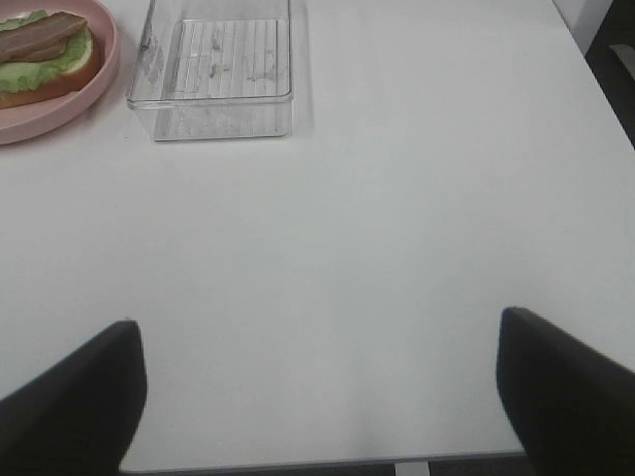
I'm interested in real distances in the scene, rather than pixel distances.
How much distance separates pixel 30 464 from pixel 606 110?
1.627 ft

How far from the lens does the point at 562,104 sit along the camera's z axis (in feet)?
1.491

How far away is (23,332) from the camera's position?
0.352 metres

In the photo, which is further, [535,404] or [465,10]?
[465,10]

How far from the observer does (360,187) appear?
41.1 cm

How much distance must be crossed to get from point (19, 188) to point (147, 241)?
12.4 centimetres

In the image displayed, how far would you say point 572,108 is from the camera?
452 millimetres

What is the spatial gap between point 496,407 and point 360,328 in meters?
0.093

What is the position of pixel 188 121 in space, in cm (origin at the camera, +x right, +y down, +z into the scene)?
(-10.6, -9.6, 41.9)

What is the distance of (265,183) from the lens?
1.363 feet

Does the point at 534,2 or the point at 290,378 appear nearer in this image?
the point at 290,378

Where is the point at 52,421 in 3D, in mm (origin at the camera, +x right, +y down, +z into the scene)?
(-41, 28, 82)

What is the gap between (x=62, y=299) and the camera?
364mm

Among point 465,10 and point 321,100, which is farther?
point 465,10

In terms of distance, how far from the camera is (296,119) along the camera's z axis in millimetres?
453

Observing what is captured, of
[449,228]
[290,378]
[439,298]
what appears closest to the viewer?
[290,378]

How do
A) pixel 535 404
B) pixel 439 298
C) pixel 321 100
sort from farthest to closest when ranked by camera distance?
1. pixel 321 100
2. pixel 439 298
3. pixel 535 404

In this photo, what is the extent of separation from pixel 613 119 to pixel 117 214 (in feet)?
1.379

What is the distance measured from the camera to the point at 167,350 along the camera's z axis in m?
0.343

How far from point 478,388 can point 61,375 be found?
0.931 ft

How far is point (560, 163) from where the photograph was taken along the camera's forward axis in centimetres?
41.9

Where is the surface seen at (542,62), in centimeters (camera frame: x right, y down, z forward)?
(21.2, -16.5, 48.5)
